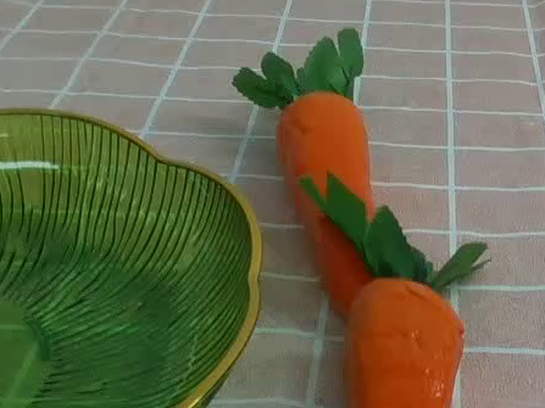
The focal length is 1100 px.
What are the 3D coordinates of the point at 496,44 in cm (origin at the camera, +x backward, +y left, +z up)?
(-59.7, -12.1, 8.6)

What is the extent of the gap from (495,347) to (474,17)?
0.301 metres

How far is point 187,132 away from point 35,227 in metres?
0.115

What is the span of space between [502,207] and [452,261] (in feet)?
0.205

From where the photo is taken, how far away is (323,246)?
40.2 centimetres

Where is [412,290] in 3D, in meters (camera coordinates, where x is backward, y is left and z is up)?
(-0.345, -0.044, -0.027)

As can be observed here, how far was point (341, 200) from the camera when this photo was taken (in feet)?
1.325

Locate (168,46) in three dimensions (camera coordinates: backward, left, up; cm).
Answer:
(-60.7, 5.4, 8.2)

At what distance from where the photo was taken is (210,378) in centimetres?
30.4

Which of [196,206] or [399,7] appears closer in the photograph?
[196,206]

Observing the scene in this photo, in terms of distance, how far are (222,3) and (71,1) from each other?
3.41 inches

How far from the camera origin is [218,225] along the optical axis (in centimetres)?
38.1

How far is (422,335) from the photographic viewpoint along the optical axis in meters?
0.328

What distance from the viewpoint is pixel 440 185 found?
18.47 inches

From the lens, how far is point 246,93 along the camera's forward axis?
1.692 feet

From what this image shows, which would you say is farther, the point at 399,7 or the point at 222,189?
the point at 399,7

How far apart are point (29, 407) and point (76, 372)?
0.065 feet

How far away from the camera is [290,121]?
0.460m

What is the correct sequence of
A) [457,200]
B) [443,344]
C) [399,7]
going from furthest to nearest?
[399,7] > [457,200] > [443,344]

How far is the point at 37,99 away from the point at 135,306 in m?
0.200

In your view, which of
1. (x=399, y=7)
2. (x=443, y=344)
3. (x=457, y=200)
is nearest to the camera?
(x=443, y=344)

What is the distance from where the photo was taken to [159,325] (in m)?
0.373
